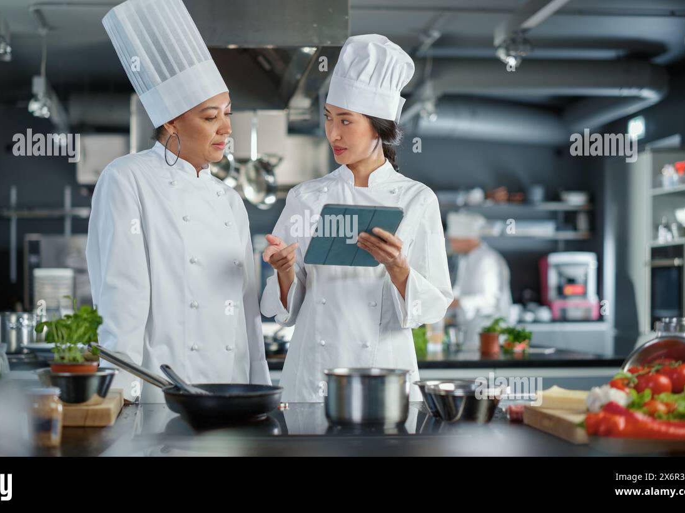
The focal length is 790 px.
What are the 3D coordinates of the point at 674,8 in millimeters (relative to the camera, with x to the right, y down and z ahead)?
(2309, -1727, 5529)

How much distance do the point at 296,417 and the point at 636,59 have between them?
5993 millimetres

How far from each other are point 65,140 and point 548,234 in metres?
4.75

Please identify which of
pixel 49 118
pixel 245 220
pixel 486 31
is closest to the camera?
pixel 245 220

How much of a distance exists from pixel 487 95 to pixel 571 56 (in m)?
1.26

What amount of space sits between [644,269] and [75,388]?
6448 mm

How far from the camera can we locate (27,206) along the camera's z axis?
7.67 metres

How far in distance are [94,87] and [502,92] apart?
151 inches

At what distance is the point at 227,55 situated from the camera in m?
3.91

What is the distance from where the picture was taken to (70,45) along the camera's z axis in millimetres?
6143

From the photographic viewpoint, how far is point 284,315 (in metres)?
2.18

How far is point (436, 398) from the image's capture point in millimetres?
1570

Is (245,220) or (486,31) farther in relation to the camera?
(486,31)

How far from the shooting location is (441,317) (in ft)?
7.02

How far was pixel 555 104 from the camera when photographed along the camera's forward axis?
320 inches

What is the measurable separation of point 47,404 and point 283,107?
334 centimetres

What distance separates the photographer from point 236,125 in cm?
520

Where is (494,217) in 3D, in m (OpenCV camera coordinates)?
(1.59, -0.41, 8.26)

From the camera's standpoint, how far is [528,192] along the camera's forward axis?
8.27 m

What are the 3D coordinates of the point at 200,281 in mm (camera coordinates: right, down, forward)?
(-380, 67, 2097)

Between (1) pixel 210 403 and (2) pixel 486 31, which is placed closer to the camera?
(1) pixel 210 403

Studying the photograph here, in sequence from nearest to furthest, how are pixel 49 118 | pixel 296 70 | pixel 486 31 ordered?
pixel 296 70
pixel 486 31
pixel 49 118

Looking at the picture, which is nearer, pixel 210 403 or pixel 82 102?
pixel 210 403
